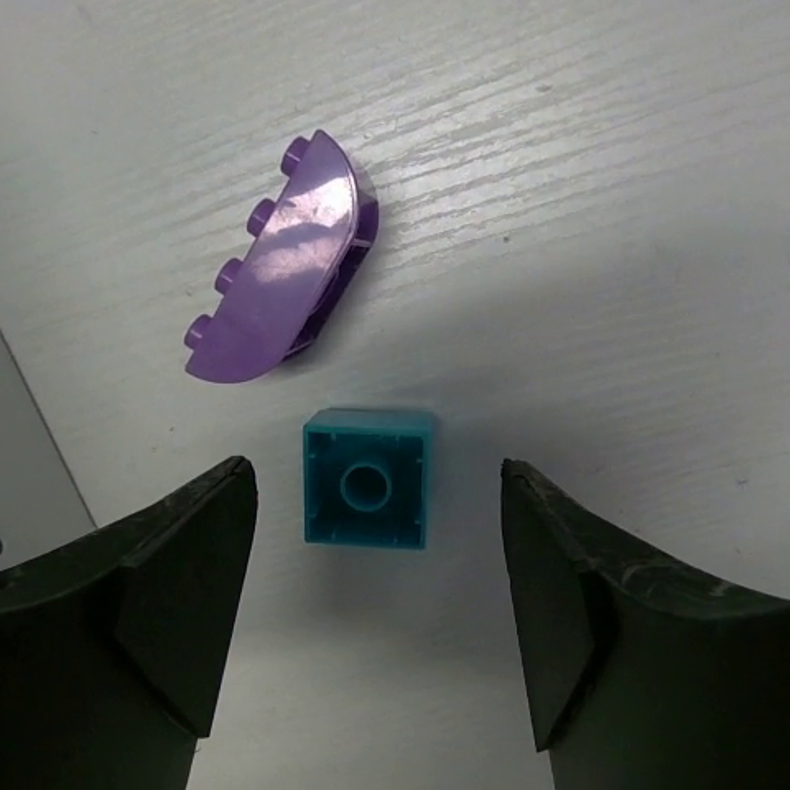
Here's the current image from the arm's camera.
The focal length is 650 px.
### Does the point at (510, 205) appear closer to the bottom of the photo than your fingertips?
no

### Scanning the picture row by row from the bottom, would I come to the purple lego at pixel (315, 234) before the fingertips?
no

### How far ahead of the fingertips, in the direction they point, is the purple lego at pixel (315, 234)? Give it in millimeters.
38 mm

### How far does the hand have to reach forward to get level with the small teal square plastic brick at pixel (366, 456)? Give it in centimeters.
1.2 cm

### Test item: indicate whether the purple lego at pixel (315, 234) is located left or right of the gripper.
left

